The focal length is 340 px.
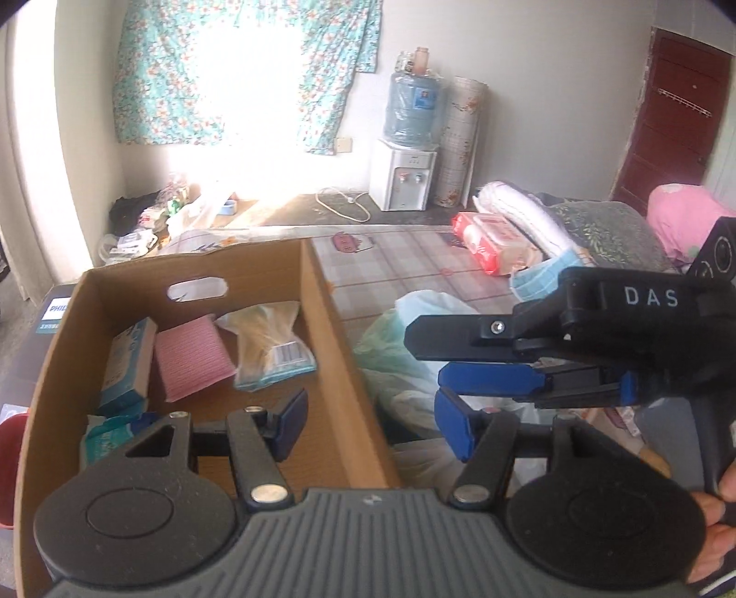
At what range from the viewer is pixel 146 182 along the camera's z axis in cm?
151.8

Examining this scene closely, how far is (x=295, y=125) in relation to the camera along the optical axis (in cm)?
160.1

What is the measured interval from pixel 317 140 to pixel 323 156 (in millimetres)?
104

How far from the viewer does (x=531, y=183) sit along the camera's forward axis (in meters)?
2.162

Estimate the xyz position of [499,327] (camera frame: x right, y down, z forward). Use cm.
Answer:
(4.5, 0.5, 11.4)

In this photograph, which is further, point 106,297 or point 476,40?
point 476,40

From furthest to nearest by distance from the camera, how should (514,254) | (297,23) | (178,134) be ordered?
(178,134) → (297,23) → (514,254)

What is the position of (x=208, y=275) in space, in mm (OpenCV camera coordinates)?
(-195, -46, 379)

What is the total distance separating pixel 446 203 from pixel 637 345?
6.644ft

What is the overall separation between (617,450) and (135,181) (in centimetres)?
213.3

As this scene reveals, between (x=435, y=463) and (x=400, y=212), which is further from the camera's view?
(x=400, y=212)

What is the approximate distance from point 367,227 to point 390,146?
3.877ft

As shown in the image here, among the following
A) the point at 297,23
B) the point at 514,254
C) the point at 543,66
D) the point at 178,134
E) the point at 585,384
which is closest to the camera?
the point at 585,384

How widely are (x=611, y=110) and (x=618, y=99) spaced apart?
148mm

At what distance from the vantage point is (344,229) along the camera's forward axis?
26.00 inches

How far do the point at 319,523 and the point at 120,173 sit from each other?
81.47 inches

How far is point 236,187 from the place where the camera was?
173.7cm

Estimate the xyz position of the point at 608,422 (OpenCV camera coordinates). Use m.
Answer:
(0.323, 0.148, 0.368)

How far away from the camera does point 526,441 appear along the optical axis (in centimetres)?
8.5

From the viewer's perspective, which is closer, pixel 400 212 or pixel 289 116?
pixel 289 116

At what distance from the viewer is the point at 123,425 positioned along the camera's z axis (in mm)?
254

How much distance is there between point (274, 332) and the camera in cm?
38.5

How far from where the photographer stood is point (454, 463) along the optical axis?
24.6cm
